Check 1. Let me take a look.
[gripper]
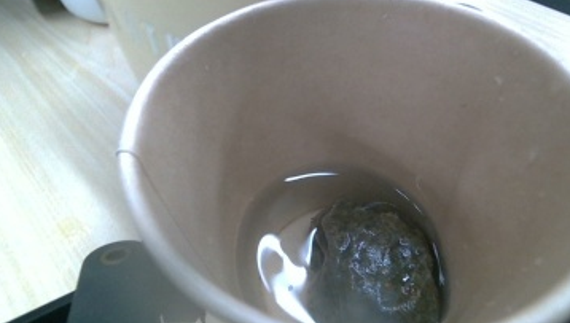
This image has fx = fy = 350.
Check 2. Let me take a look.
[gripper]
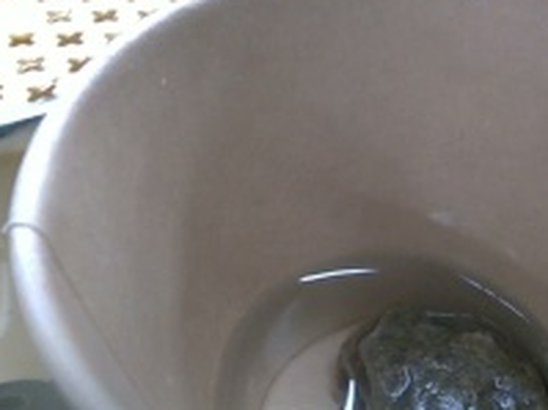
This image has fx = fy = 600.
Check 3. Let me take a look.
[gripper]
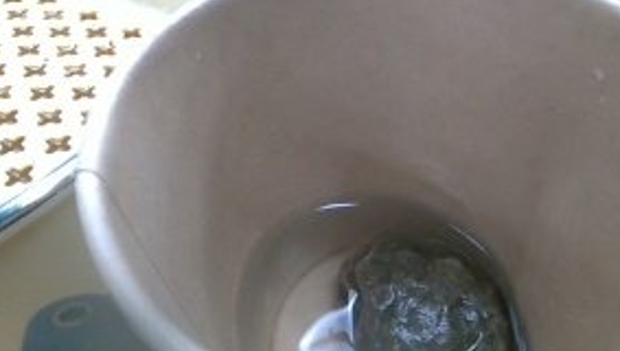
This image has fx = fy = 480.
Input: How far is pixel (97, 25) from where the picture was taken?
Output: 16.4 cm
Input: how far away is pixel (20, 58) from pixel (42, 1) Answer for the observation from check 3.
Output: 3.8 cm
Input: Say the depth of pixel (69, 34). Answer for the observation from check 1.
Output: 28.6 cm
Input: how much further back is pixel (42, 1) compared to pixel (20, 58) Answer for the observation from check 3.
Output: 2.6 cm
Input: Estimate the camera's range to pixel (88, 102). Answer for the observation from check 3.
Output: 13.7 cm
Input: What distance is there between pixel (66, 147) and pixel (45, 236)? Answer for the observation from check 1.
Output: 5.9 cm
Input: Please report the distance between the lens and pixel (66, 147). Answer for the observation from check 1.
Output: 21.2 cm
